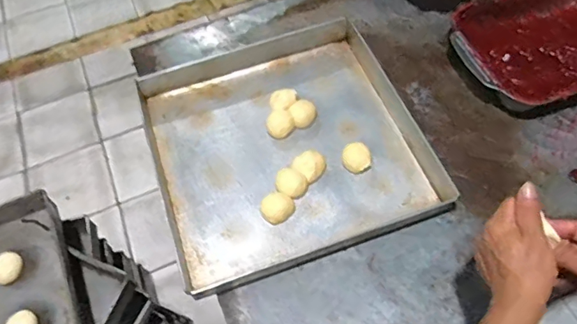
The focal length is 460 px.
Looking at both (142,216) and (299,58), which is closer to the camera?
(299,58)

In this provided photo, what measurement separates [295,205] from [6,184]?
4.648ft

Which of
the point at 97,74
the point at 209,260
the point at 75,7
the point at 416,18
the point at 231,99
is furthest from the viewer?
the point at 75,7

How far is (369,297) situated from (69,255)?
1.877ft

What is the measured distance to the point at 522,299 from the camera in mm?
450

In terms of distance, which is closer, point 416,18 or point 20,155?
point 416,18

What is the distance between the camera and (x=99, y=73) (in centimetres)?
198.4

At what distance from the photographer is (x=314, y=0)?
1083mm

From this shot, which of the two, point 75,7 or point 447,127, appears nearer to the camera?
point 447,127

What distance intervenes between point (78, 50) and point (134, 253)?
3.483ft

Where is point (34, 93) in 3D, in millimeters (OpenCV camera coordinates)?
(-1082, -292, 1948)

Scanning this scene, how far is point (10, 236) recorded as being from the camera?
0.89m

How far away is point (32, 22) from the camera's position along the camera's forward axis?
7.108 feet

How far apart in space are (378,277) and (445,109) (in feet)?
1.21

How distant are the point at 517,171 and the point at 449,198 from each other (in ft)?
0.54

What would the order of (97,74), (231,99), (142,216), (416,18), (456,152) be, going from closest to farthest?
(456,152)
(231,99)
(416,18)
(142,216)
(97,74)

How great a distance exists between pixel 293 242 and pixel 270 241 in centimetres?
4.0

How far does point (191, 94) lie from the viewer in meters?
0.95

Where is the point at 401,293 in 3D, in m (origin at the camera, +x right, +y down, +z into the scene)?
(0.178, 0.206, 0.721)

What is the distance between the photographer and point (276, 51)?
3.257ft

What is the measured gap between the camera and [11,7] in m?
2.32

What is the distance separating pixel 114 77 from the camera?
1.98 metres

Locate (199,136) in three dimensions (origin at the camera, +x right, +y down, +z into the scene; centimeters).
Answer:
(-17.3, -5.0, 89.2)
